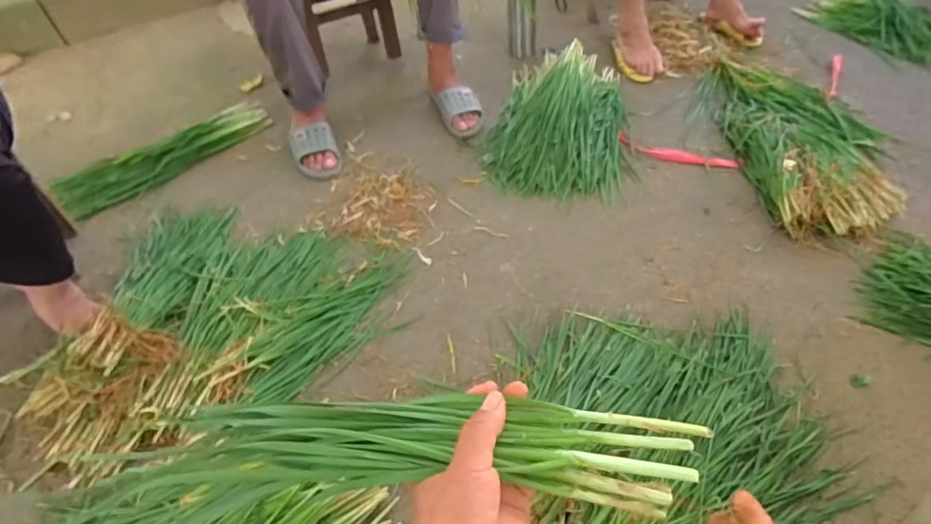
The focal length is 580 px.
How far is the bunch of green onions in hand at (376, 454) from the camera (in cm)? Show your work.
Edges: (128, 470), (699, 474)
Physical size: about 36.7 cm
Size in pixels = sqrt((699 - 128)^2 + (474 - 470)^2) = 571 px
Depth = focal length * physical size / size in pixels = 580 * 36.7 / 571 = 37.3 cm
